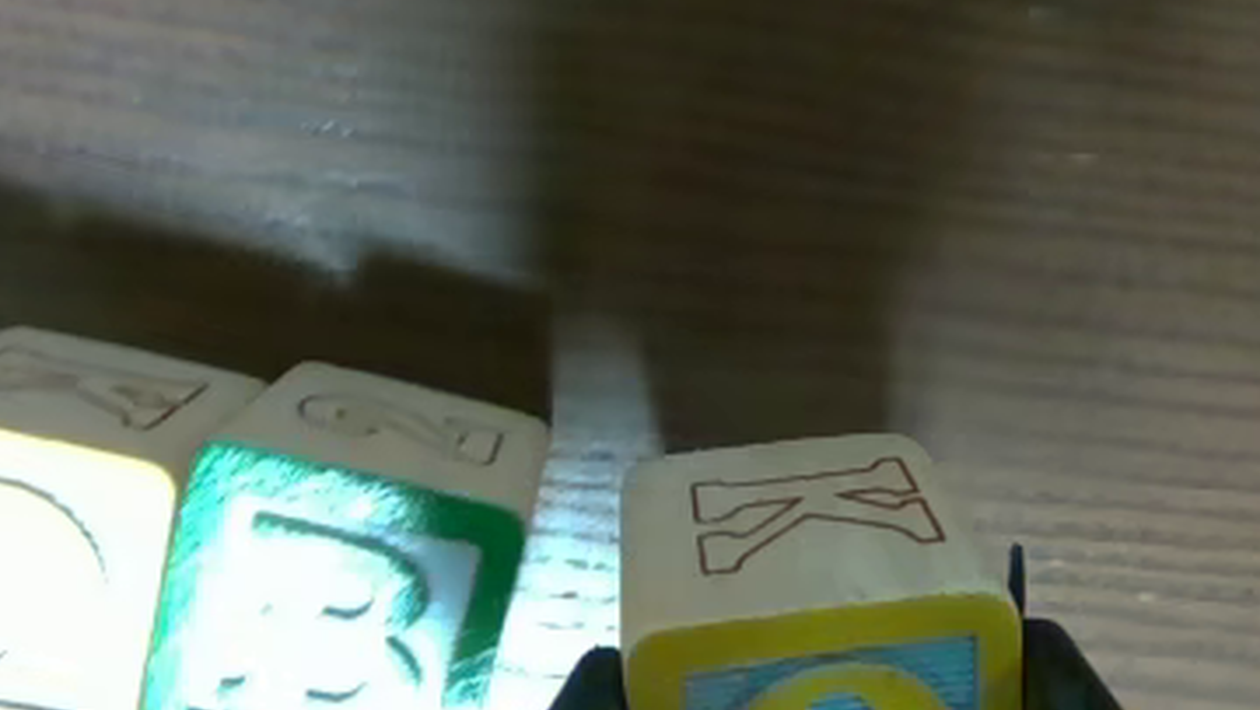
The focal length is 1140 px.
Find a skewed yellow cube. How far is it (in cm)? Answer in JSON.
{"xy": [817, 613], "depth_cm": 8.4}
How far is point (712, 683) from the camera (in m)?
0.085
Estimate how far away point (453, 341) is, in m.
0.131
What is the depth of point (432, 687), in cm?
10.7
